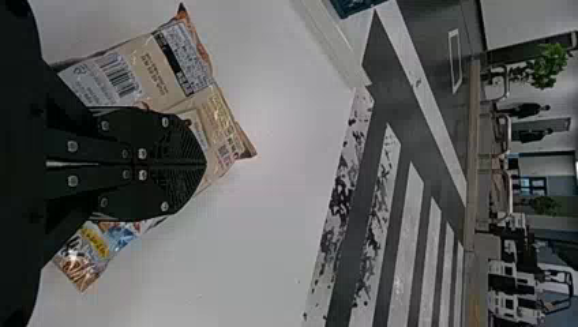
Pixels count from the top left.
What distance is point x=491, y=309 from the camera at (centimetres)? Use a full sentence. In this image, the depth of point x=491, y=309 is roughly 707.0 cm.
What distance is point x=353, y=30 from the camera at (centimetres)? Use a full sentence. In this image, the depth of point x=353, y=30 is roughly 66.5 cm.
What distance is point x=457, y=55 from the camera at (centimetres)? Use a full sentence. In this image, the depth of point x=457, y=55 is roughly 580.6 cm.
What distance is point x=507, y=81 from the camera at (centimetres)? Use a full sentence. In this image, the depth of point x=507, y=81 is roughly 703.4 cm.
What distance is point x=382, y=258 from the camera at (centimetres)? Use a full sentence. In this image, the depth of point x=382, y=258 is roughly 256.8 cm.
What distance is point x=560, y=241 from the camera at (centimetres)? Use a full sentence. In this image, the depth of point x=560, y=241 is roughly 487.3 cm.
